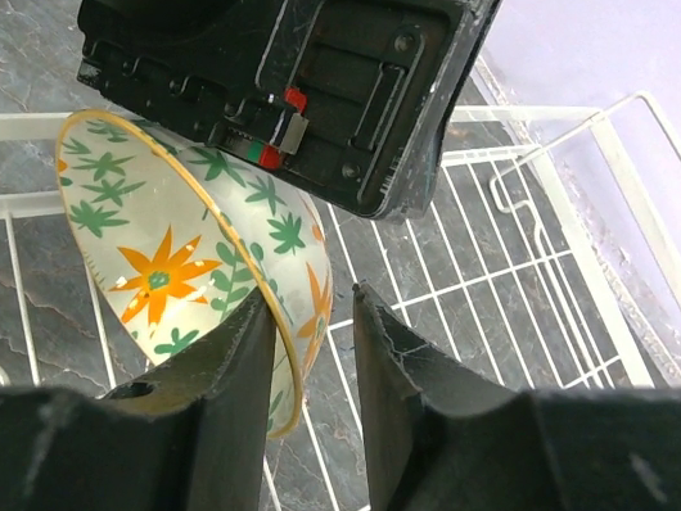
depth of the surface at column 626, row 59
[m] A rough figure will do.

0.41 m

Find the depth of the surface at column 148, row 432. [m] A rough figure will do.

0.04 m

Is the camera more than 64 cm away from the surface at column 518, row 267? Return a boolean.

false

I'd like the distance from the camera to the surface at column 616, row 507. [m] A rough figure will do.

0.03 m

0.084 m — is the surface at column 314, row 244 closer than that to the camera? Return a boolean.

false

